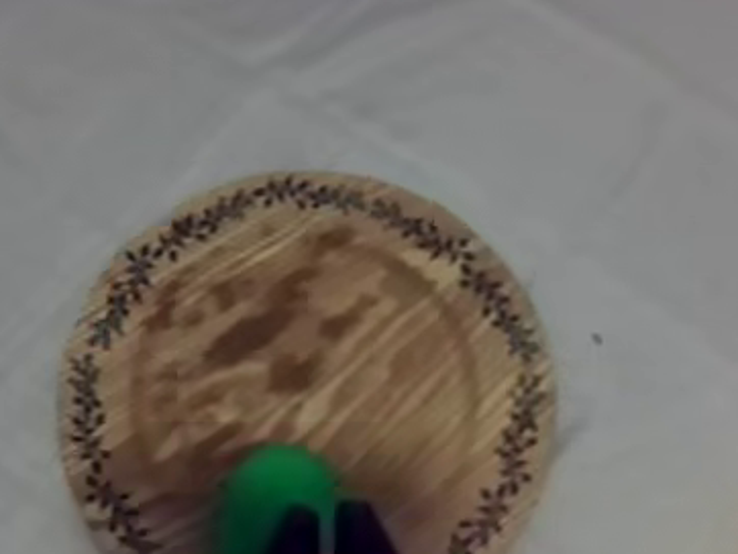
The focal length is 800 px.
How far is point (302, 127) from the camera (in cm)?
54.7
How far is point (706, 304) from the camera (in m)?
0.515
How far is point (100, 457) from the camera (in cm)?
45.7
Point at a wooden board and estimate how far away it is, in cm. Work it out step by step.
Pixel: (312, 320)
Opposite edges: (60, 409), (550, 372)
Span in the image = √((550 - 60)² + (409 - 372)²) = 491 px
Actual span ≈ 30.3 cm
Distance from the camera = focal length × actual span / span in the image = 800 × 30.3 / 491 = 49.4 cm
